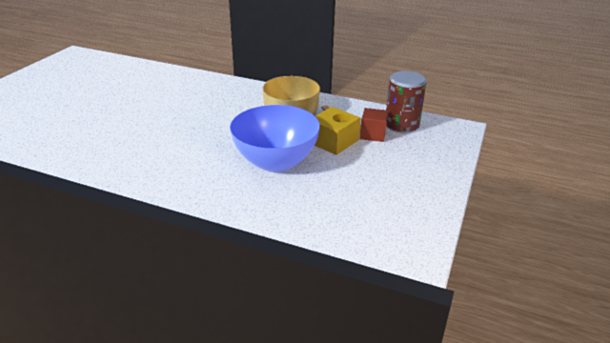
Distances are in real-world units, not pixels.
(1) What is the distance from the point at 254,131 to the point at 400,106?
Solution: ~296 mm
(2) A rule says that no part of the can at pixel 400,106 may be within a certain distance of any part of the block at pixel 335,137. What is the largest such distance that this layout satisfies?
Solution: ~78 mm
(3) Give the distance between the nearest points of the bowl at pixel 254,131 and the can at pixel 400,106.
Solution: ~181 mm
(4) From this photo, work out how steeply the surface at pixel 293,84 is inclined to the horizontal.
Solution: ~87°
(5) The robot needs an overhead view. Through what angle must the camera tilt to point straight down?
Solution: ~56°
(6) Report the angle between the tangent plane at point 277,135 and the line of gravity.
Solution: ~39°
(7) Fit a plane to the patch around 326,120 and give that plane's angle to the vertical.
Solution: ~89°
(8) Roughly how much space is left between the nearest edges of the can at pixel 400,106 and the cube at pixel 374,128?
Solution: ~7 mm
